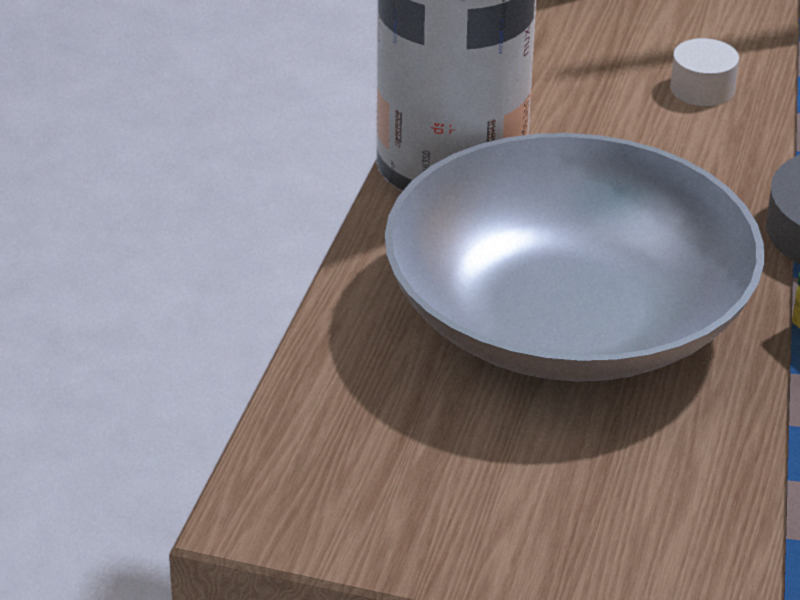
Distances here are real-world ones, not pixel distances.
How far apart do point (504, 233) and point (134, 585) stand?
2.699 ft

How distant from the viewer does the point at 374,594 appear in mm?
801

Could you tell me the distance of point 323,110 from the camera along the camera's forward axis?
2205mm

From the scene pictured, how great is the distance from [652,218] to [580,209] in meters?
0.031

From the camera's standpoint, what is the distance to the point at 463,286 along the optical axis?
92.9 centimetres

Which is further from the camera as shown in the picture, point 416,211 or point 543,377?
point 416,211

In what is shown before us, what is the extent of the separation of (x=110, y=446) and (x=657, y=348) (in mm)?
1030

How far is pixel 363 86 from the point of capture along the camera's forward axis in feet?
7.346

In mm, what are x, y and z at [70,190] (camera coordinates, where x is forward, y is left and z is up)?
(2096, 302, 101)

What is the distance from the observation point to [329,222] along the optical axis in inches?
81.19

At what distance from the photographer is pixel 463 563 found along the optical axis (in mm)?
813

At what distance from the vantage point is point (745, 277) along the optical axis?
89.9cm

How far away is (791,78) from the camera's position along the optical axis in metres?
1.065

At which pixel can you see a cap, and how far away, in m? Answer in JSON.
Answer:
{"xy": [704, 72], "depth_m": 1.035}

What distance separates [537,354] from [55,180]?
1321mm

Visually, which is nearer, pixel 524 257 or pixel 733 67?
pixel 524 257

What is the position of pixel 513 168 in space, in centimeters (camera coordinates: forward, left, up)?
(96.0, -4.8, 5.5)
